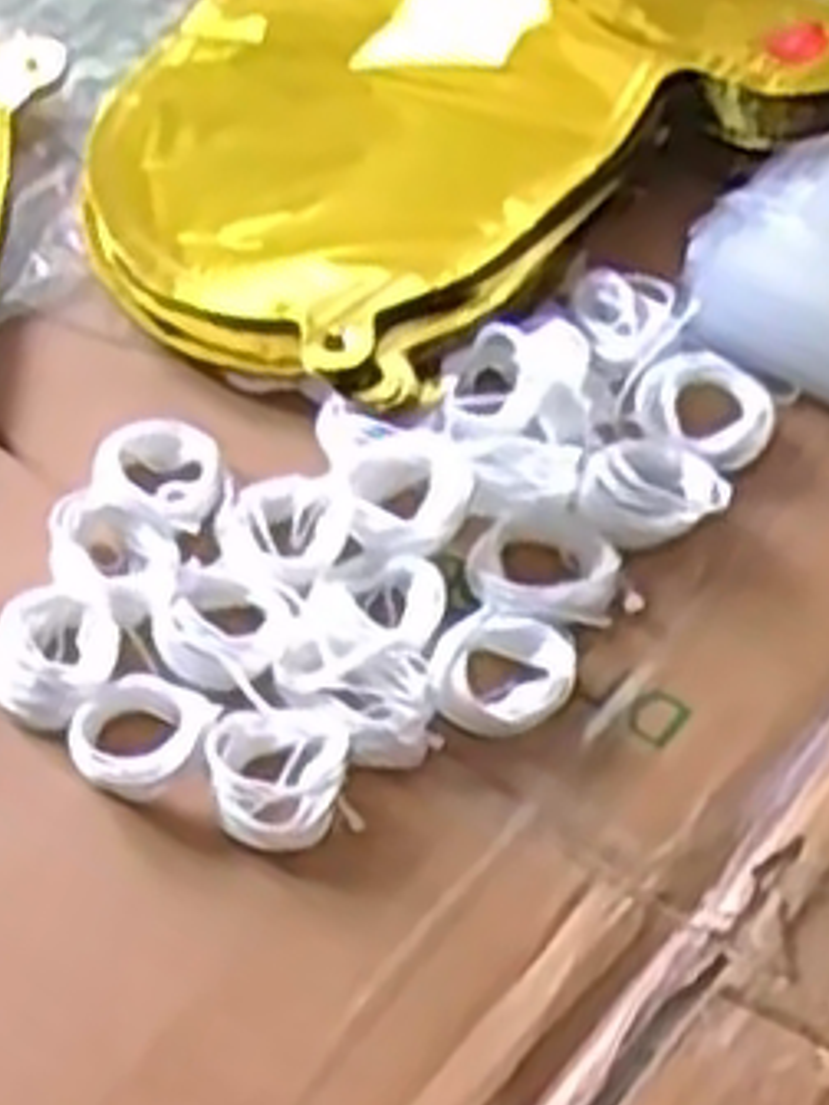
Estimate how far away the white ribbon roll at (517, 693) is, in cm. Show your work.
Edges: (428, 672), (576, 672)
Physical size ~ 3.0 cm
Apparent size = 576 - 428 = 148 px
Focal length ~ 1930 px
Depth = focal length * physical size / apparent size = 1930 * 3.0 / 148 = 39.1 cm
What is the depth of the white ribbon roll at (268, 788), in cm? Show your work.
Edges: (203, 753), (349, 753)
Physical size ~ 2.8 cm
Apparent size = 349 - 203 = 146 px
Depth = focal length * physical size / apparent size = 1930 * 2.8 / 146 = 37.0 cm
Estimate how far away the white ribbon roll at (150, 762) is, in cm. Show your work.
Edges: (166, 679), (101, 791)
Physical size ~ 2.6 cm
Apparent size = sqrt((166 - 101)**2 + (791 - 679)**2) = 129 px
Depth = focal length * physical size / apparent size = 1930 * 2.6 / 129 = 38.9 cm
